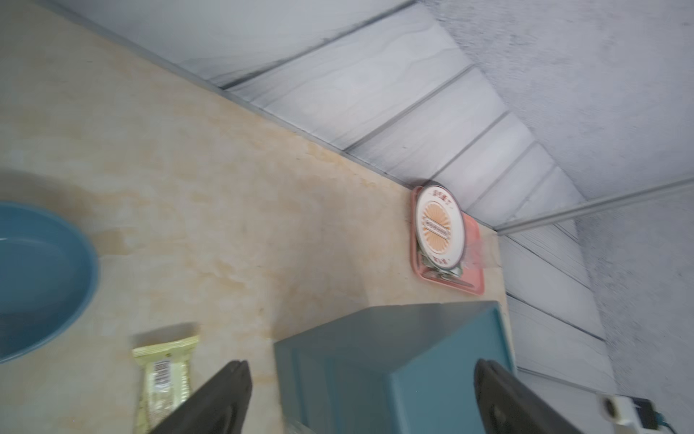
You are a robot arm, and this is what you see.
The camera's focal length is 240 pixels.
How far is the surface at (302,325) from me, looking through this camera?
A) 16.6 cm B) 35.9 cm C) 3.5 cm D) 7.6 cm
B) 35.9 cm
Which one is farther, camera-wise: the surface at (369,233) or the surface at (334,24)?
A) the surface at (369,233) B) the surface at (334,24)
A) the surface at (369,233)
The surface at (572,193) closer than 140 cm to the lens?
A) No B) Yes
B) Yes
Give me the depth of the surface at (461,99).
A) 19.6 cm B) 40.8 cm C) 9.4 cm D) 85.1 cm
B) 40.8 cm
Length of the straight line joining the surface at (376,35) and the surface at (406,330)?
A) 14.3 cm B) 34.1 cm C) 22.1 cm D) 9.2 cm
B) 34.1 cm
Is the surface at (376,35) or the surface at (406,330) the nearer one?
A) the surface at (376,35) B) the surface at (406,330)
B) the surface at (406,330)
How much is the distance from the surface at (369,233) to the surface at (334,24)?
A) 19.4 cm B) 12.0 cm C) 31.4 cm D) 50.9 cm
C) 31.4 cm
